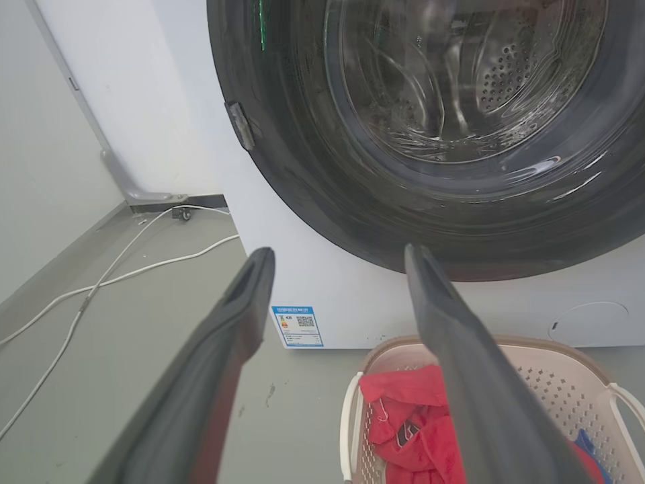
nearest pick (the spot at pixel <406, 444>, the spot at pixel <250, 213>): the spot at pixel <406, 444>
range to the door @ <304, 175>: 0.348 metres
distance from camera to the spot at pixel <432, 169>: 0.391 metres
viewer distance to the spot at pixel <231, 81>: 0.302 metres
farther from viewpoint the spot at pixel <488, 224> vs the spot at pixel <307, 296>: the spot at pixel <307, 296>
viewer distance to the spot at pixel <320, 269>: 0.471 metres
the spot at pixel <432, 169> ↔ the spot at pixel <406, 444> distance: 0.320 metres
